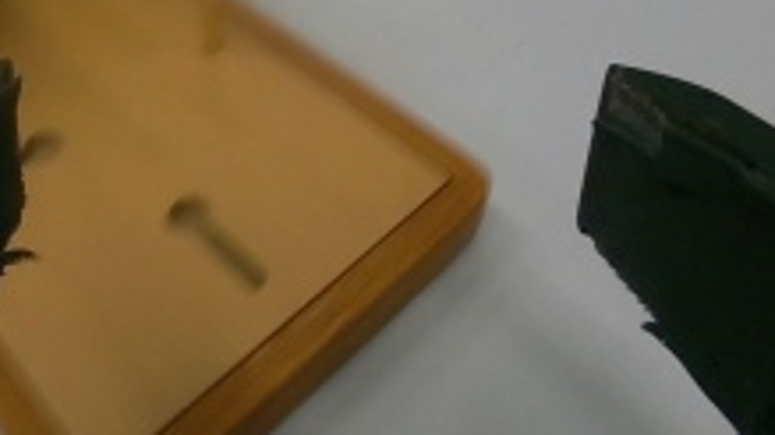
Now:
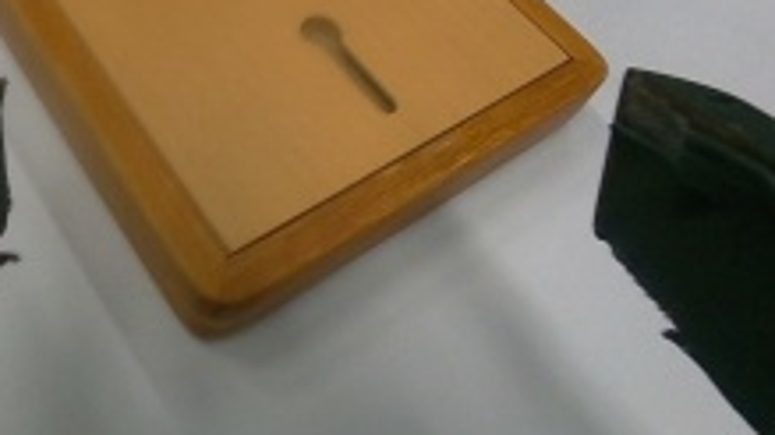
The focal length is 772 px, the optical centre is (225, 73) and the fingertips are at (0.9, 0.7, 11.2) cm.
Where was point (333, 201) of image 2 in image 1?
[200, 402]
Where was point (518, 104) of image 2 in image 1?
[396, 245]
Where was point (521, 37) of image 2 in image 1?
[398, 165]
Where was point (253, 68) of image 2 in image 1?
[119, 271]
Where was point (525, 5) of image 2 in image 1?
[400, 128]
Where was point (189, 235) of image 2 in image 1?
out of view
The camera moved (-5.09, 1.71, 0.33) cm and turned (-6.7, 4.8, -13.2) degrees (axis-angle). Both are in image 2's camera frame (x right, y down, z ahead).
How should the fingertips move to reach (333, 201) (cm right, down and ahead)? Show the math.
Match in image 1: (200, 402)
Lens distortion: small
Without the rotation = (200, 402) rotated by (6.7, -4.8, 13.2) degrees = (75, 282)
Disparity in x = 75 - 333 = -258 px
Pixels from centre = 75 - 225 = -150 px
Depth = (focal length * move right - pixels from centre * move ahead) / disparity = (772 * (-5.09) - (-150) * 0.33) / (-258) = (-3929.48 - (-49.5)) / (-258) = -3879.98 / (-258) = 15.0 cm
Right of the camera = (x - centre x) * depth / focal length = (333 - 225) * 15.0 / 772 = 2.1 cm
Down from the camera = (y - centre y) * depth / focal length = (201 - 73) * 15.0 / 772 = 2.5 cm
From the fingertips = (right, down, depth) - fingertips = (2.1, 2.5, 15.0) - (0.9, 0.7, 11.2) = (1.2, 1.8, 3.8) cm
Would the fingertips close on that exact spot? no
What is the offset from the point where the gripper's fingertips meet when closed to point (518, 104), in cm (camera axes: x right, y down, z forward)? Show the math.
Match in image 1: (396, 245)
Lens distortion: small
Without the rotation = (396, 245) rotated by (6.7, -4.8, 13.2) degrees = (295, 177)
Disparity in x = 295 - 518 = -223 px
Pixels from centre = 295 - 225 = 70 px
Depth = (focal length * move right - pixels from centre * move ahead) / disparity = (772 * (-5.09) - 70 * 0.33) / (-223) = (-3929.48 - 23.1) / (-223) = -3952.58 / (-223) = 17.7 cm
Right of the camera = (x - centre x) * depth / focal length = (518 - 225) * 17.7 / 772 = 6.7 cm
Down from the camera = (y - centre y) * depth / focal length = (104 - 73) * 17.7 / 772 = 0.7 cm
From the fingertips = (right, down, depth) - fingertips = (6.7, 0.7, 17.7) - (0.9, 0.7, 11.2) = (5.8, 0.0, 6.5) cm
Would the fingertips close on that exact spot? no
